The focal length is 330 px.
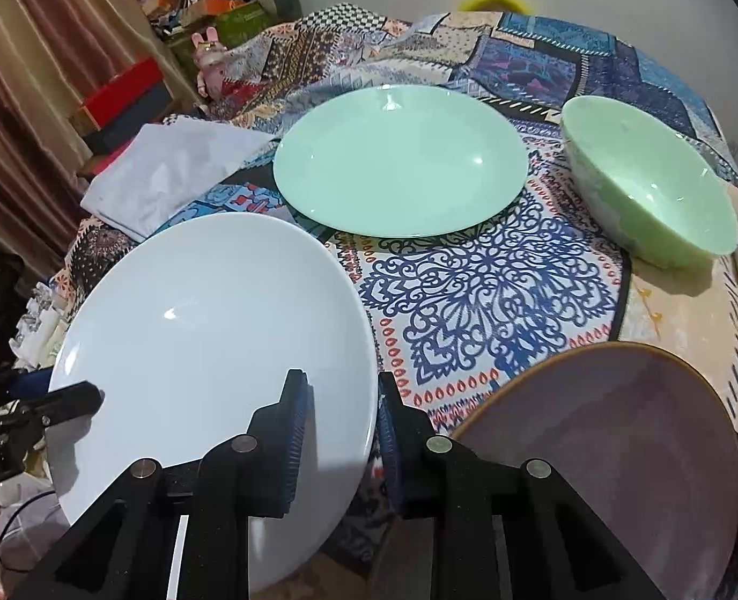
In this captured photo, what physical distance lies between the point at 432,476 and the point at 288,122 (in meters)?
0.539

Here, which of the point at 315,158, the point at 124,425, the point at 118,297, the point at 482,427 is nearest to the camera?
the point at 482,427

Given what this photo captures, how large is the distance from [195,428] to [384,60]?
0.534 meters

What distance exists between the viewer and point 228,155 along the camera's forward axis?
0.478m

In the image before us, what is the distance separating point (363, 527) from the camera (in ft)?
0.368

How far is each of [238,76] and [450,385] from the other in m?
0.905

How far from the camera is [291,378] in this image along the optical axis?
11.0 cm

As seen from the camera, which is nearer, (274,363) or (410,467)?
(410,467)

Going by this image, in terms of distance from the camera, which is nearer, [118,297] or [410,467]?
[410,467]

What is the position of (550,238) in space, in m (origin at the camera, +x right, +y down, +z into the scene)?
(0.104, -0.035, 0.167)

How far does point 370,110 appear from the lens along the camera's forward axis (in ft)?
0.852

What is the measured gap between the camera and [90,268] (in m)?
0.423

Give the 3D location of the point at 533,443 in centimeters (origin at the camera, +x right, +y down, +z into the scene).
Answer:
(6.3, 5.3, 10.5)

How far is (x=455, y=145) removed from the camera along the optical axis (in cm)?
23.1

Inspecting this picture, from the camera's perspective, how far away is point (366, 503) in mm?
118

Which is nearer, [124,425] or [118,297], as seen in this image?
[124,425]

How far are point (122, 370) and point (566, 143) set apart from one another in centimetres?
28.7

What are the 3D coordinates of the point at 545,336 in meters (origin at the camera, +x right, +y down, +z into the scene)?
(0.082, 0.017, 0.137)

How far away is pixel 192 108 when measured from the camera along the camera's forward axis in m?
0.749

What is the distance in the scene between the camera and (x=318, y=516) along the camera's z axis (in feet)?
0.303

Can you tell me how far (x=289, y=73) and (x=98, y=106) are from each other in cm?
52.2

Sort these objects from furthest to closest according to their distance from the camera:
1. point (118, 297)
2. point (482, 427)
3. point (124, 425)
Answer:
point (118, 297) > point (124, 425) > point (482, 427)

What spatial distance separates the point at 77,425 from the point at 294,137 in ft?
0.846
